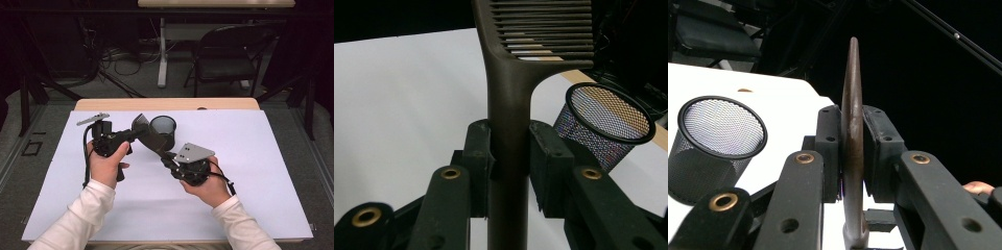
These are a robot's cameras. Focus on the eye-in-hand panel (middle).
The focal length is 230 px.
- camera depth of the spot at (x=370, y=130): 26.9 centimeters
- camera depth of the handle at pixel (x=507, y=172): 8.8 centimeters
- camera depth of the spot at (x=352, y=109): 28.5 centimeters
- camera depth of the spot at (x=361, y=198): 21.1 centimeters
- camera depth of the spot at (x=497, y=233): 8.5 centimeters
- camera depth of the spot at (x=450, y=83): 36.8 centimeters
